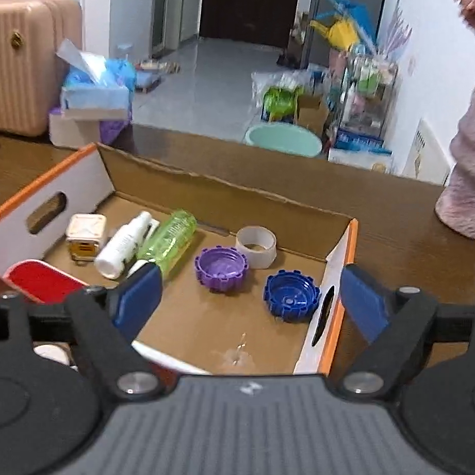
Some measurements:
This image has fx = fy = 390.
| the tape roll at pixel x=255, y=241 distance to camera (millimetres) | 428 |
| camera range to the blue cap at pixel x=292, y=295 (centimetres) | 35.9 |
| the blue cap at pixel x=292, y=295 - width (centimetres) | 5.4 |
